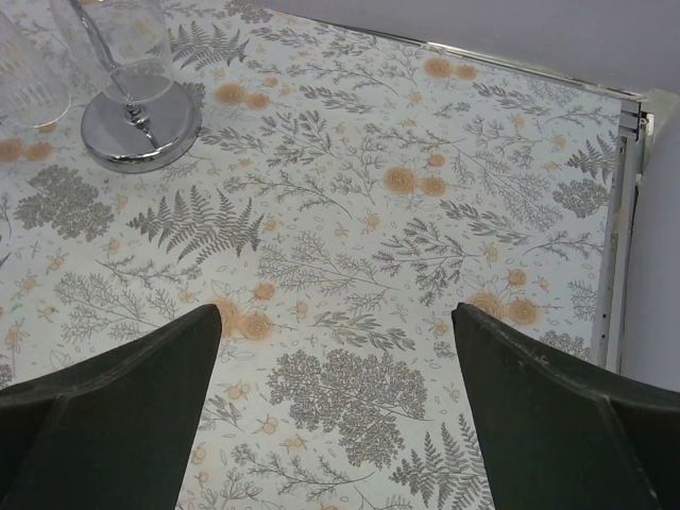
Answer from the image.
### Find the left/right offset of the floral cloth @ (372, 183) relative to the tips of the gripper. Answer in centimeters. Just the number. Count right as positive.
+3.8

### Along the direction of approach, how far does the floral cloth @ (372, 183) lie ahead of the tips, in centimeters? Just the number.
31.3

